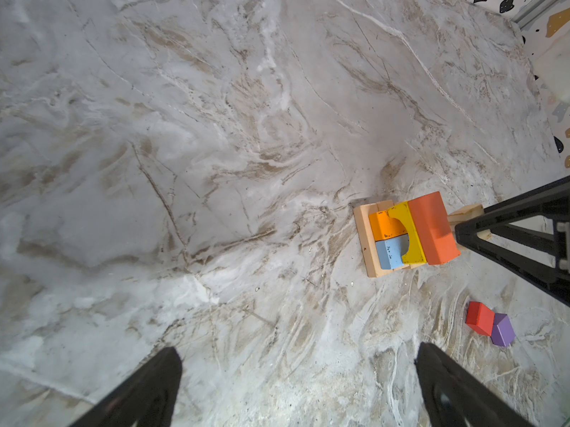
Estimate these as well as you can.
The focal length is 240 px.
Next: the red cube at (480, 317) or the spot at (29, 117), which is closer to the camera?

The spot at (29, 117)

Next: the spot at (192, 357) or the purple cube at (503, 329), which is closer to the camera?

The spot at (192, 357)

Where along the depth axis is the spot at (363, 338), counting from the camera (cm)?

Roughly 24.4 centimeters

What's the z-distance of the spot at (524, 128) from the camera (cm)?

Roughly 45.4 centimeters

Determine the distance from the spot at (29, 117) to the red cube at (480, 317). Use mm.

Roughly 486 millimeters

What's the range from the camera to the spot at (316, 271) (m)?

Roughly 0.243 meters

